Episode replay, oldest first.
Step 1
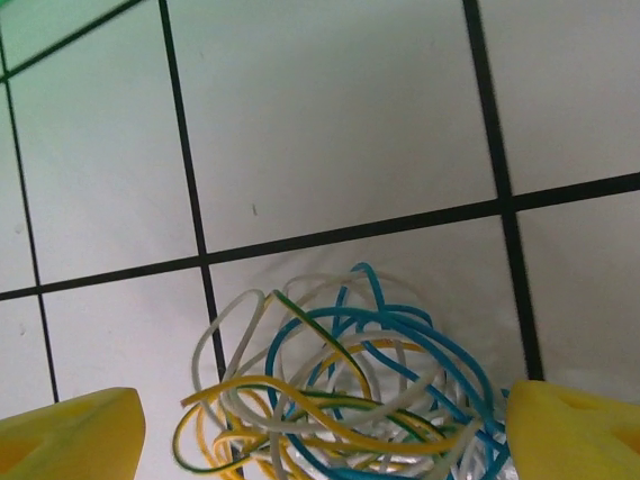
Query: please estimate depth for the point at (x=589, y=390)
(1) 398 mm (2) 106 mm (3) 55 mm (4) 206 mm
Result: 2
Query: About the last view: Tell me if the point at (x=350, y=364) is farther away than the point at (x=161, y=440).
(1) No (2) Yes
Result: 1
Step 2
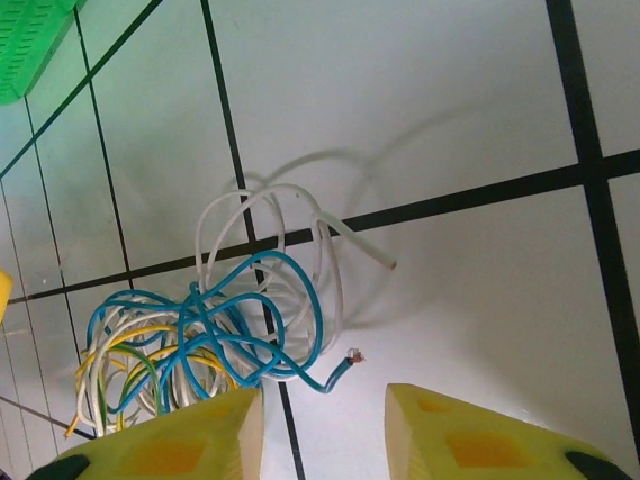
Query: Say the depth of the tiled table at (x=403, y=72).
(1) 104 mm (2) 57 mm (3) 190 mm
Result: 1
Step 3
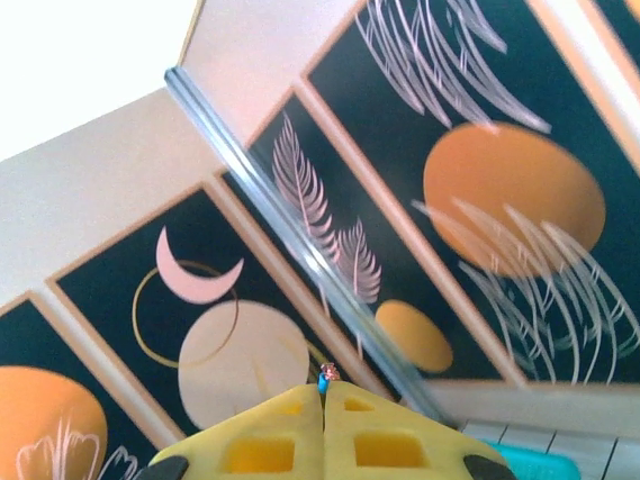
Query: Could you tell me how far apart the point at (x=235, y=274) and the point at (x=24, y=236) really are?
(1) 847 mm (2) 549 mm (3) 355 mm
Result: 3
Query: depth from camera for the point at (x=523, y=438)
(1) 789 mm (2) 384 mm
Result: 1
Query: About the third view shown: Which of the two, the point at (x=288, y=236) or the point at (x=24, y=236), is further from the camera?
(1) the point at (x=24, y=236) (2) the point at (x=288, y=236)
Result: 2
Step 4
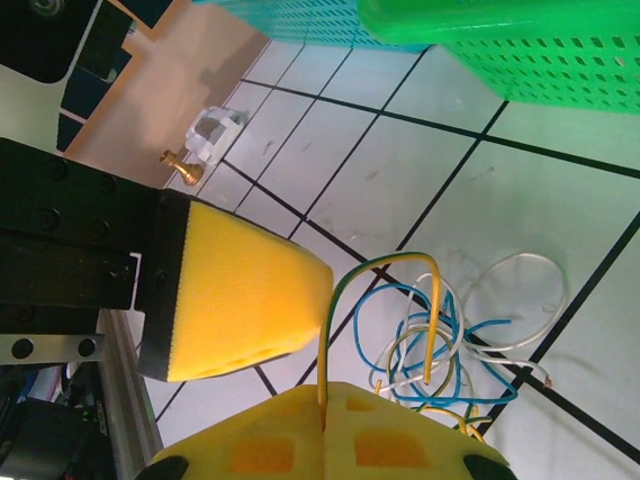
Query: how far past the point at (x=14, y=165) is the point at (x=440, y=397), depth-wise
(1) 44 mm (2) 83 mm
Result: 2
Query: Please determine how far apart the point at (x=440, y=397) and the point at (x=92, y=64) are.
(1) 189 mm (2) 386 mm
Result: 1
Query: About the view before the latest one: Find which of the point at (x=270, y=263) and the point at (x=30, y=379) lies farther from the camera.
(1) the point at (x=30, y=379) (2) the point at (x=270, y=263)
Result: 2
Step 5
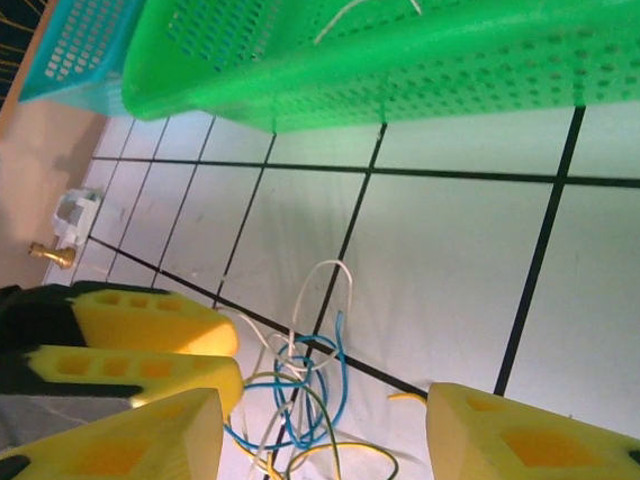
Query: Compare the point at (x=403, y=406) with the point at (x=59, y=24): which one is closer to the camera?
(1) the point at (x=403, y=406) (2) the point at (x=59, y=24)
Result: 1
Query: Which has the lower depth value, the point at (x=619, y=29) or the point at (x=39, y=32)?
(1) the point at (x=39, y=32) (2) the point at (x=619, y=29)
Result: 2
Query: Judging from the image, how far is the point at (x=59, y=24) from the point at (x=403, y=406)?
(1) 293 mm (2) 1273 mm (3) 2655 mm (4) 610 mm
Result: 4
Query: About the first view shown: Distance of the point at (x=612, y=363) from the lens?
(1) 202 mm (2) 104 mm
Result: 2
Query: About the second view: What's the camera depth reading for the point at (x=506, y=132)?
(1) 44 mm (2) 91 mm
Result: 2
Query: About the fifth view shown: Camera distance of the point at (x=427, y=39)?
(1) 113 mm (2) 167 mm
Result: 1
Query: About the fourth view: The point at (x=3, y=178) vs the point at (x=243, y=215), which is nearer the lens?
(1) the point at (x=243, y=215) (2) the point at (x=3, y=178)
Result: 2
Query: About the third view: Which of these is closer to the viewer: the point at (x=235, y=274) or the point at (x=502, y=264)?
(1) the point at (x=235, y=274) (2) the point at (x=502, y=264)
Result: 2
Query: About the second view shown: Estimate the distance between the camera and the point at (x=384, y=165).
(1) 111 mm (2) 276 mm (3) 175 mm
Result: 1
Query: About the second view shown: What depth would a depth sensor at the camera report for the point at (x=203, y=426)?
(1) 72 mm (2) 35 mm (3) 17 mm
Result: 1
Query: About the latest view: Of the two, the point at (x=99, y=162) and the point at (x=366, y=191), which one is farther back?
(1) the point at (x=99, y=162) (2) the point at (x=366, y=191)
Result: 1
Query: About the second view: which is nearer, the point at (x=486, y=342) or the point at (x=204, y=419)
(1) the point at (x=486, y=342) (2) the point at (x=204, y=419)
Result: 2
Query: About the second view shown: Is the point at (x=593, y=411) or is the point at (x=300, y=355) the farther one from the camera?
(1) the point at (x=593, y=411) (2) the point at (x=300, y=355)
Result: 2
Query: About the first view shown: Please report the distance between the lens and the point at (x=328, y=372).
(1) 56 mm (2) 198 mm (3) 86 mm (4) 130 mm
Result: 4
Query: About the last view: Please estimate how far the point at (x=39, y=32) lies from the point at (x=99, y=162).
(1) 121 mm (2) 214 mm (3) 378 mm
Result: 2
